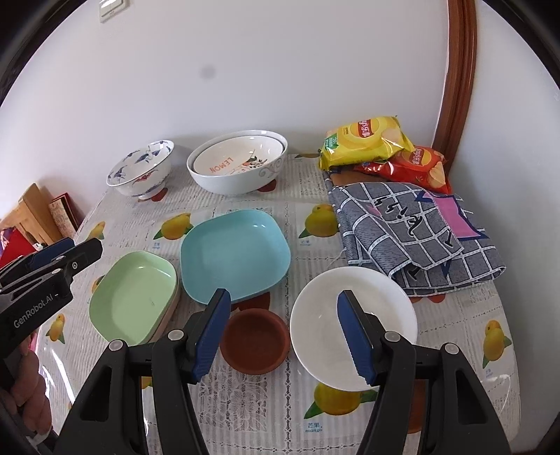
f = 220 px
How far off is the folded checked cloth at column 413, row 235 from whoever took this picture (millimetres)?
271mm
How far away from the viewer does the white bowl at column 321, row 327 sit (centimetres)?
20.4cm
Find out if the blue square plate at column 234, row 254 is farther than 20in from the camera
No
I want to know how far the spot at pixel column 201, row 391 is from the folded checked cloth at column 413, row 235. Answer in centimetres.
33.8cm
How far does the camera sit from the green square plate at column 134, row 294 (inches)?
9.9in
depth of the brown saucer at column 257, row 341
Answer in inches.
8.2in
